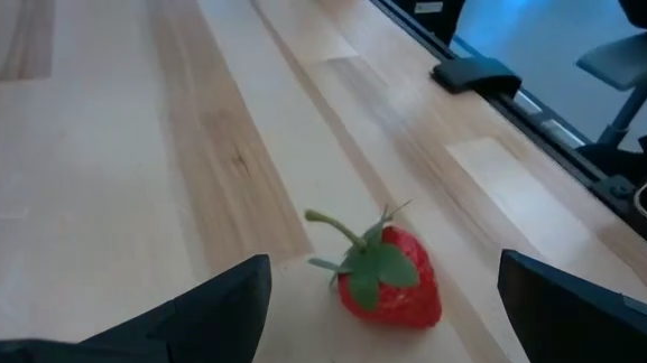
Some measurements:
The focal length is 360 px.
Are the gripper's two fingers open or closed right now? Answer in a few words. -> Open, with a gap between them
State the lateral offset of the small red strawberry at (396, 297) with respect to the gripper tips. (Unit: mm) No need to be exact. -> 3 mm right
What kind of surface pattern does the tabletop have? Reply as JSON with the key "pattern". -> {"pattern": "light and darker planks with grain"}
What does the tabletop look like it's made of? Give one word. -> Wood
